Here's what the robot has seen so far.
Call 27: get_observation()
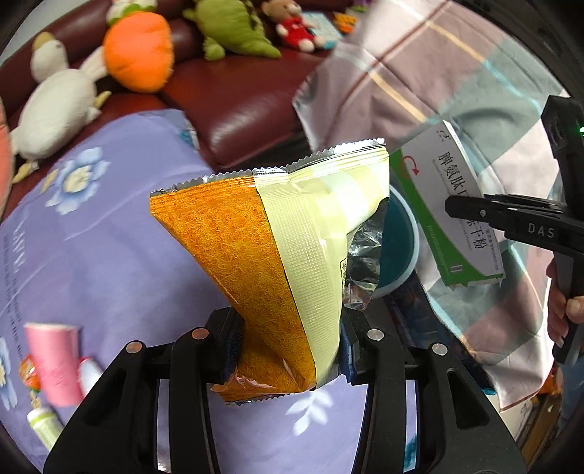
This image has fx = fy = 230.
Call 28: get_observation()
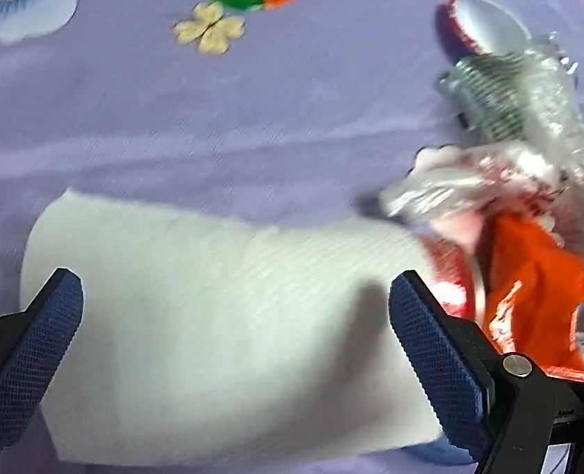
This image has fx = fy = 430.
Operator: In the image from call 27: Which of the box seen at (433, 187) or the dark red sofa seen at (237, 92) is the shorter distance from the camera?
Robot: the box
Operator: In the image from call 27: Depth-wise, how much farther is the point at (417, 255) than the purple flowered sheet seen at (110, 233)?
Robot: 10.8 centimeters
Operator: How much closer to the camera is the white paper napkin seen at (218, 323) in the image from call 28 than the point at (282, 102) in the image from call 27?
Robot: 36.6 centimeters
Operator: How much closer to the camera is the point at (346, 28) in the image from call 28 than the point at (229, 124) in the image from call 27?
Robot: 20.2 centimeters
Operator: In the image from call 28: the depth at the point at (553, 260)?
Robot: 17.9 centimeters
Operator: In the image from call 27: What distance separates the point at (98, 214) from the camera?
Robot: 21.8 centimeters
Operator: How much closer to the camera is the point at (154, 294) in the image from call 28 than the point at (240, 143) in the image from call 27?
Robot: 33.9 centimeters
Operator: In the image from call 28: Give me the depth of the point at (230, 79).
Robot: 21.5 centimeters
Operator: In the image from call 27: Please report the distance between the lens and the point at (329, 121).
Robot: 40.3 centimeters
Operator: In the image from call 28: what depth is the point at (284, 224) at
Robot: 19.6 centimeters
